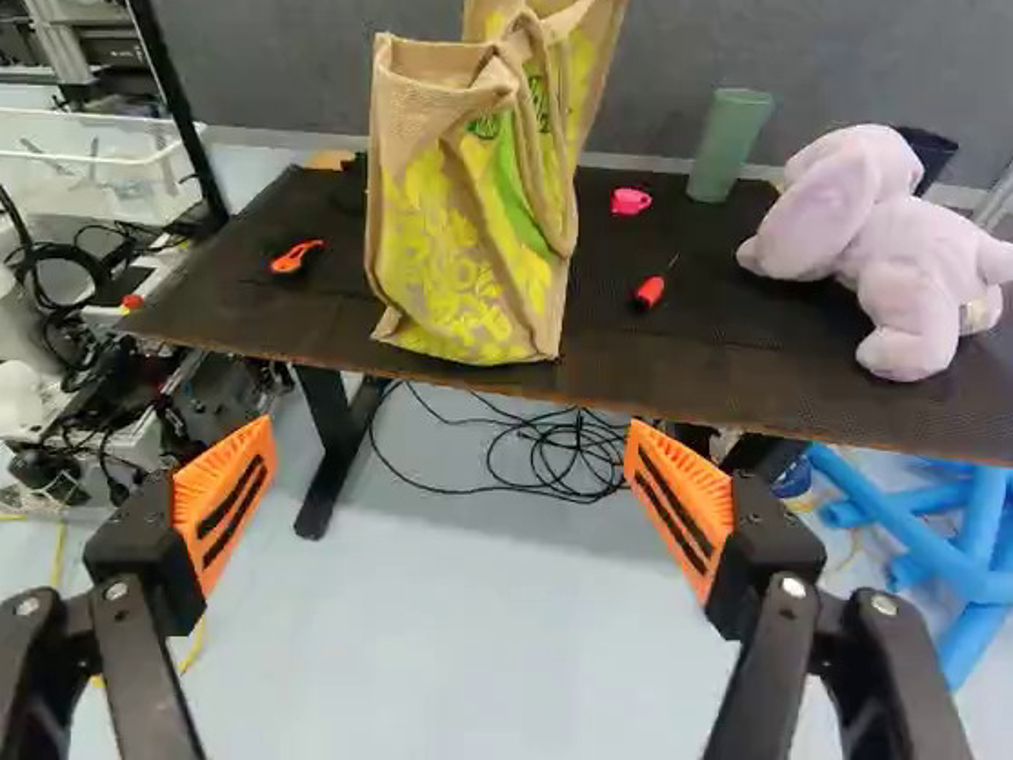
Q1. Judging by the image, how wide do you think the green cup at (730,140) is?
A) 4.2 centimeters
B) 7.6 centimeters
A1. B

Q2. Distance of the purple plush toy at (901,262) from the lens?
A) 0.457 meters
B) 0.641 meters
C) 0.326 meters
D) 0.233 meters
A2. A

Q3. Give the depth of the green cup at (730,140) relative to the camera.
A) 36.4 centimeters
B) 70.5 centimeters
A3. B

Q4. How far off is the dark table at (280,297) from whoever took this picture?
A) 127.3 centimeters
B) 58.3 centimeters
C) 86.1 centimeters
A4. B

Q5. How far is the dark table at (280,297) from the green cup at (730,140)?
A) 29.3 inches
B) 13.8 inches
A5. A

